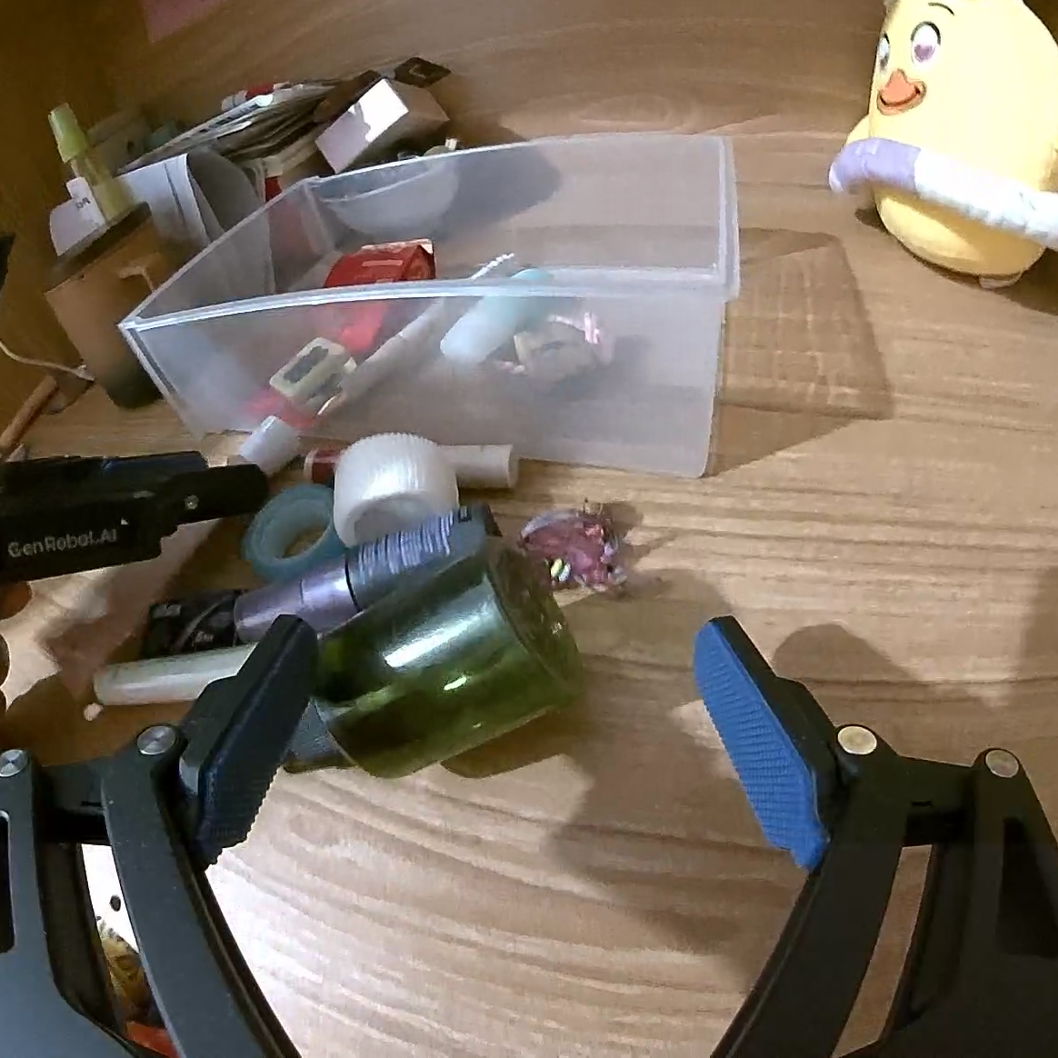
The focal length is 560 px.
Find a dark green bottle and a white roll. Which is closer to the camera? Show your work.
Dark green bottle: at (460, 657), depth ≈ 11.0 cm
White roll: at (394, 481), depth ≈ 15.9 cm
Comparison: 11.0 < 15.9
Answer: dark green bottle
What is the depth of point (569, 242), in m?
0.287
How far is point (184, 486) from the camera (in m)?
0.169
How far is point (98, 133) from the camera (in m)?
0.324
